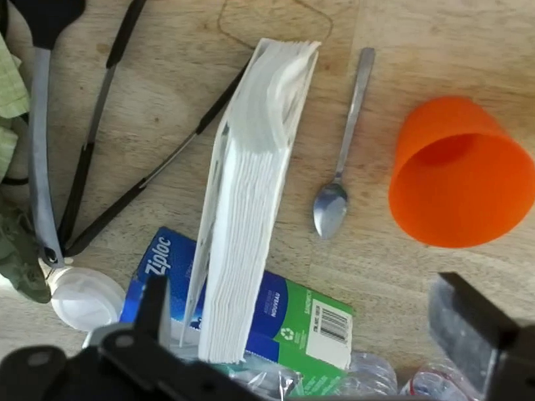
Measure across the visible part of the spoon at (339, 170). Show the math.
Physical span ≈ 15.0 cm
Opposite edges: (322, 238), (370, 48)
Span in the image = sqrt((370 - 322)^2 + (238 - 48)^2) = 196 px
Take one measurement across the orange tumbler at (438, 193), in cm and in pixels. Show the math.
Physical span ≈ 7.7 cm
Opposite edges: (402, 229), (503, 130)
Span in the image = sqrt((503 - 402)^2 + (229 - 130)^2) = 141 px
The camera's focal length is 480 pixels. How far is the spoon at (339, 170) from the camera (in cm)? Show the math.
Depth = focal length * physical span / span in the image = 480 * 15.0 / 196 = 36.7 cm
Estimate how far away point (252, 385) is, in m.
0.437
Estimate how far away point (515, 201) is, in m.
0.281
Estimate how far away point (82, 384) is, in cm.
11.0
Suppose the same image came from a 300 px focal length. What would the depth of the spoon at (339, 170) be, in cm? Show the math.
Depth = focal length * physical span / span in the image = 300 * 15.0 / 196 = 23.0 cm
